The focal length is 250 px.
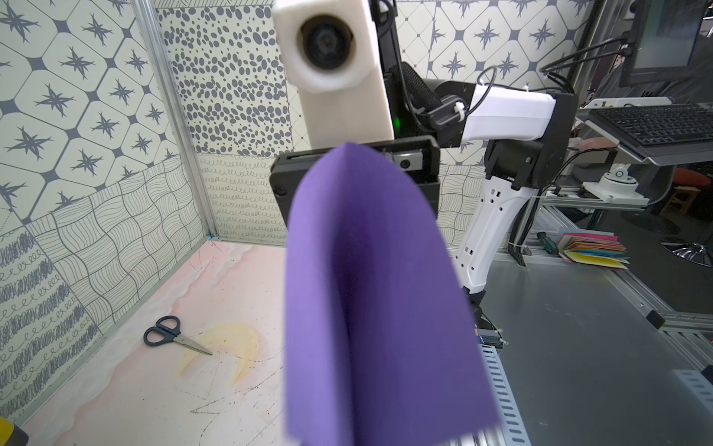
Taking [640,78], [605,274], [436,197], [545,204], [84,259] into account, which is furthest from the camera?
[545,204]

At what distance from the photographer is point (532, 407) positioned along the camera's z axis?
1.446 feet

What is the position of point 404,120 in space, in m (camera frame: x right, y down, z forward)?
(0.048, -0.083, 0.229)

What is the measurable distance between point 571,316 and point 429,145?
0.70 metres

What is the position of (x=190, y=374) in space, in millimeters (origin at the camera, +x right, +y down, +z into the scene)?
(-316, 289, 490)

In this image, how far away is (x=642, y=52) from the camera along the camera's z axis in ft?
1.33

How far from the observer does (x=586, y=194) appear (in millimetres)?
1109

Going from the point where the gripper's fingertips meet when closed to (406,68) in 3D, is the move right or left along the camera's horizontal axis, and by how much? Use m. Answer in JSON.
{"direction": "right", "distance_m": 0.046}

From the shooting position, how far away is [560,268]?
726 mm

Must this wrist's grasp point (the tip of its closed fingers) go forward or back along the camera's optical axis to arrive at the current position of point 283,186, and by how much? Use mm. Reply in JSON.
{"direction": "forward", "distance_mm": 50}

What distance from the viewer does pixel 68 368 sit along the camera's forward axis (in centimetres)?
50.6

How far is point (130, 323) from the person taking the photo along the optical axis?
0.58 metres

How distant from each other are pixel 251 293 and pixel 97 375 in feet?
1.01

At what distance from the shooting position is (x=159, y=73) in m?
0.68

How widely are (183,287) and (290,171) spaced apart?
2.348ft

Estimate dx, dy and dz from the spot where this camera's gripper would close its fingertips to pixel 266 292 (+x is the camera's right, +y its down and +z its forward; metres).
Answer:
(-0.226, 0.137, 0.571)

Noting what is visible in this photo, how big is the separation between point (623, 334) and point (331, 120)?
2.626 ft

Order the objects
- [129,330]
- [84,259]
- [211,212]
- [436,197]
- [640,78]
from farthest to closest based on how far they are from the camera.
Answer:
[211,212], [129,330], [84,259], [640,78], [436,197]

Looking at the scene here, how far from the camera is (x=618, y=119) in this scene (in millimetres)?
525

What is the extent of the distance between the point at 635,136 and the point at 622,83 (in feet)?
0.46

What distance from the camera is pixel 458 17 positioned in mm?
547

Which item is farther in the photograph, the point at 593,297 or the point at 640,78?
the point at 593,297

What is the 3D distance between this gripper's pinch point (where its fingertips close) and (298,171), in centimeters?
9.0

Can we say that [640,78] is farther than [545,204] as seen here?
No

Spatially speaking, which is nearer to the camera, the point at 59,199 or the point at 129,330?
the point at 59,199

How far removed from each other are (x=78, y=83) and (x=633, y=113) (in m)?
1.17

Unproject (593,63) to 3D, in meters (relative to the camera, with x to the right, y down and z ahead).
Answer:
(0.519, -0.309, 0.534)
